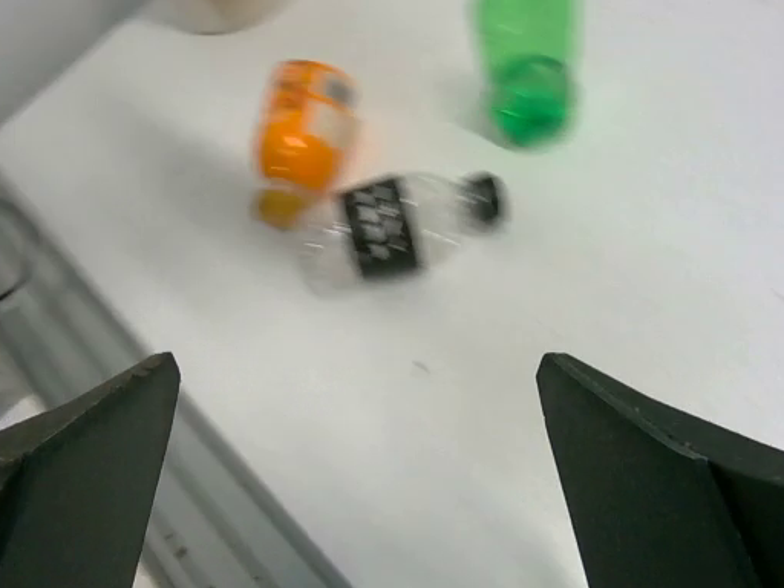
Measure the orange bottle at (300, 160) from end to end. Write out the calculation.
Actual size ≈ 12.1 cm
Endpoints: (282, 227), (326, 64)
Apparent size = √((326 − 282)² + (227 − 64)²) = 169 px
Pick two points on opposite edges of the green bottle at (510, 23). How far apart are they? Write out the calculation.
Actual size ≈ 5.6 cm
Endpoints: (476, 23), (573, 23)
Apparent size = 573 − 476 = 97 px
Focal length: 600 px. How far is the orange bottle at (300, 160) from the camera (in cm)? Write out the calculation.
Distance = focal length × actual size ÷ apparent size = 600 × 12.1 ÷ 169 = 43.0 cm
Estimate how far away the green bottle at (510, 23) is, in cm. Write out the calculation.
Distance = focal length × actual size ÷ apparent size = 600 × 5.6 ÷ 97 = 34.6 cm
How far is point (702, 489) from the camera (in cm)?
7.7
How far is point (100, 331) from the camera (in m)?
0.464
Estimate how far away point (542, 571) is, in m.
0.298
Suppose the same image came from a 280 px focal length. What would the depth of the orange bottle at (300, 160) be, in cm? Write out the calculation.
Distance = focal length × actual size ÷ apparent size = 280 × 12.1 ÷ 169 = 20.0 cm
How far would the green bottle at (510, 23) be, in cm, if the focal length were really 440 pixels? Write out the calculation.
Distance = focal length × actual size ÷ apparent size = 440 × 5.6 ÷ 97 = 25.4 cm
